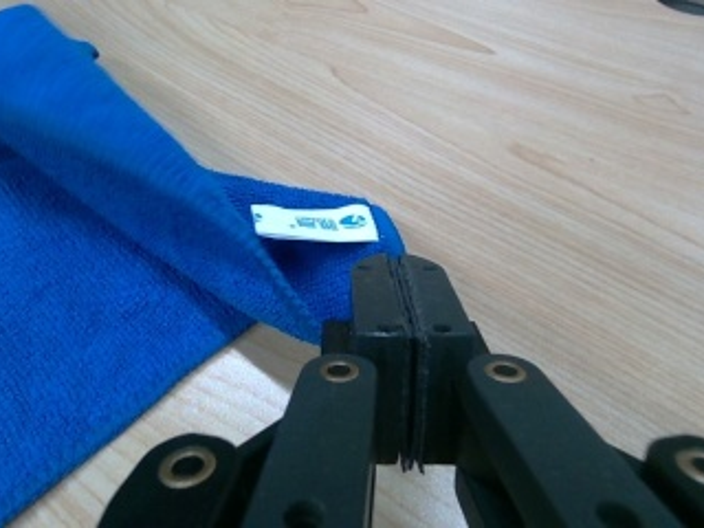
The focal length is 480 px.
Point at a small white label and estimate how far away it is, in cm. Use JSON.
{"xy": [313, 223], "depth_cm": 13.9}
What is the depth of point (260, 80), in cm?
21.9
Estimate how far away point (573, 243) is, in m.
0.160
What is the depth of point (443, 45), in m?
0.227
